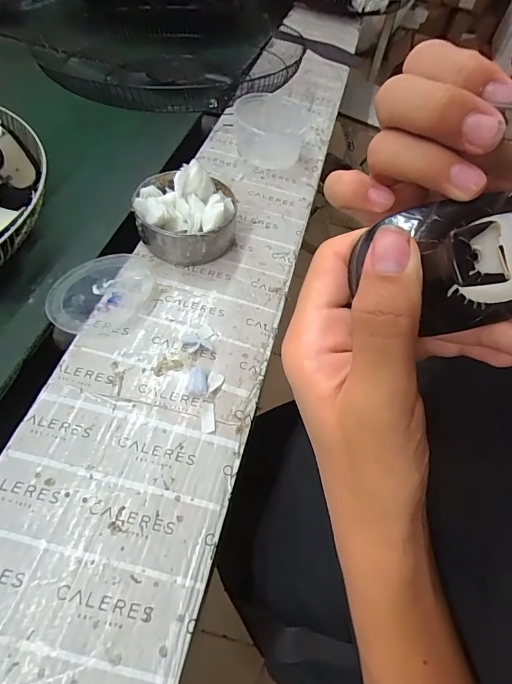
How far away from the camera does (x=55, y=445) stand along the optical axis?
358 mm

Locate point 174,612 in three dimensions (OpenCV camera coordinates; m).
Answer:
(-0.058, 0.196, 0.301)

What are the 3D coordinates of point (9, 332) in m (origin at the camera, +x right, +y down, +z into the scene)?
(-0.258, -0.011, 0.432)

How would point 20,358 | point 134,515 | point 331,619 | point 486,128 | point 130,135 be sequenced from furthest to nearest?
point 130,135 → point 20,358 → point 134,515 → point 331,619 → point 486,128

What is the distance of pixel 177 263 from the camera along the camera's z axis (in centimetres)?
48.1

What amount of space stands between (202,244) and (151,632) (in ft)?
1.172

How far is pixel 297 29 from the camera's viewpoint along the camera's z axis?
0.956 meters

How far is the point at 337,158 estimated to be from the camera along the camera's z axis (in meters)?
1.629

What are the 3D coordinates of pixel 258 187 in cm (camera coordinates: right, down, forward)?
(0.5, -23.5, 58.2)

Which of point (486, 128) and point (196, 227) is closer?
point (486, 128)

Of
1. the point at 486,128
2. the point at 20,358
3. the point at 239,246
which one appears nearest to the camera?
the point at 486,128

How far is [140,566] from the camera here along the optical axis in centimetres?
31.3

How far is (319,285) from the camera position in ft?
0.504

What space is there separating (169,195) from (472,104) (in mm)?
393

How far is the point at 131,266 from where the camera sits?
474mm

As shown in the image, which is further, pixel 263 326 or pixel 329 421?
pixel 263 326

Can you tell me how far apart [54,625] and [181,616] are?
86 millimetres

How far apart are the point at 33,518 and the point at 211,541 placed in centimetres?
14.0

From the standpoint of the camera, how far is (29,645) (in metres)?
0.284

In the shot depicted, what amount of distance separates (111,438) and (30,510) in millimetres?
77

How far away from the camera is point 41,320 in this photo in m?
0.439

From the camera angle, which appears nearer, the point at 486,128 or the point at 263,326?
the point at 486,128

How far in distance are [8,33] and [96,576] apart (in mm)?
1082
